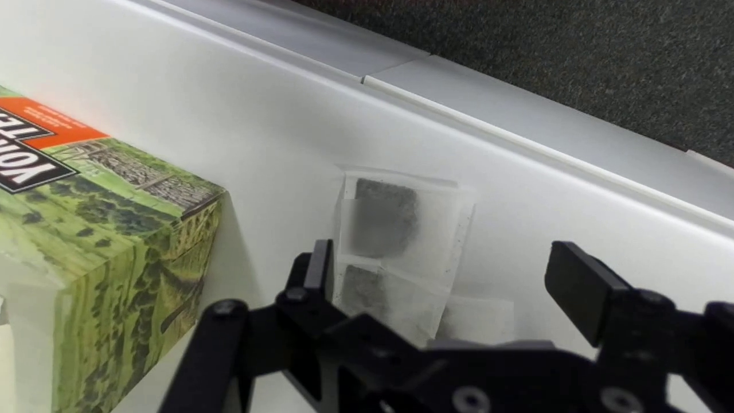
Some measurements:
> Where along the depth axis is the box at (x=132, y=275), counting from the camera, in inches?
It's 8.2 in away.
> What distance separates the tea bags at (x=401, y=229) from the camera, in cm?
Its depth is about 25.8 cm.
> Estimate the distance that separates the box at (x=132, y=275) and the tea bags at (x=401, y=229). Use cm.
Around 14.8 cm, point to point.
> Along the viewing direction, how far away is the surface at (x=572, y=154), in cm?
Estimated at 27.4 cm.
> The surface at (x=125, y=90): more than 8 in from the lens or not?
yes
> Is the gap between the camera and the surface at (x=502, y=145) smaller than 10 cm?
no
